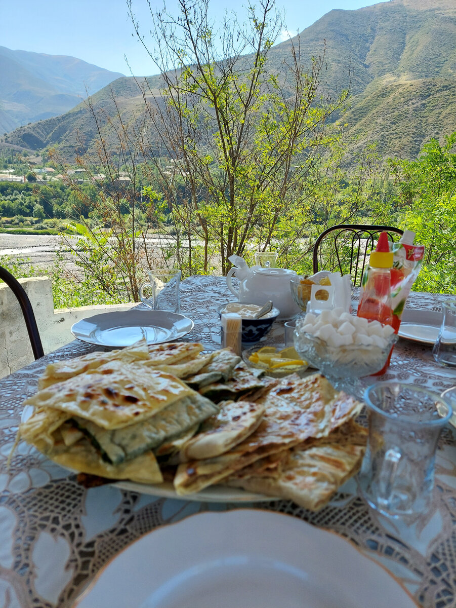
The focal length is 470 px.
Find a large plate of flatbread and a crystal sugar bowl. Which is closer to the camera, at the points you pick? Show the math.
Large plate of flatbread: pixel (195, 425), depth: about 48.9 cm
Crystal sugar bowl: pixel (343, 343), depth: about 60.7 cm
Comparison: 48.9 < 60.7
Closer: large plate of flatbread
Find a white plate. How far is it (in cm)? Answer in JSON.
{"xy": [131, 327], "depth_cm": 90.5}
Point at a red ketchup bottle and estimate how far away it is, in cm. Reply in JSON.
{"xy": [377, 288], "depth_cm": 73.6}
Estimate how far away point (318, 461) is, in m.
0.461
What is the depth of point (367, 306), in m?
0.758
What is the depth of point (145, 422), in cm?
47.7
